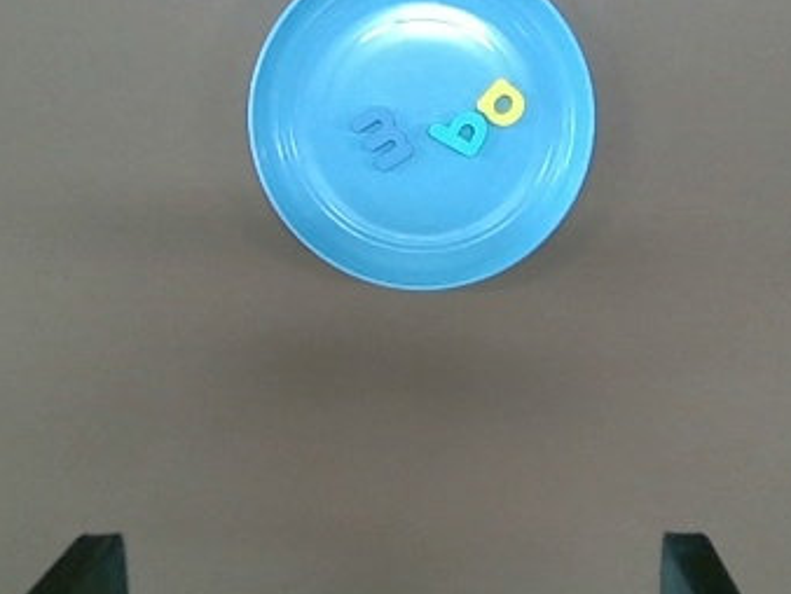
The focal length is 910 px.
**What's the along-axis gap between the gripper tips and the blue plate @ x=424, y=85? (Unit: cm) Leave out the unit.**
38.0

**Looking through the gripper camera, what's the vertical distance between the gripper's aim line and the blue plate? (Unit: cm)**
up 10.3

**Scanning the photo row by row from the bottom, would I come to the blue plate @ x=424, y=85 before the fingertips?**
no

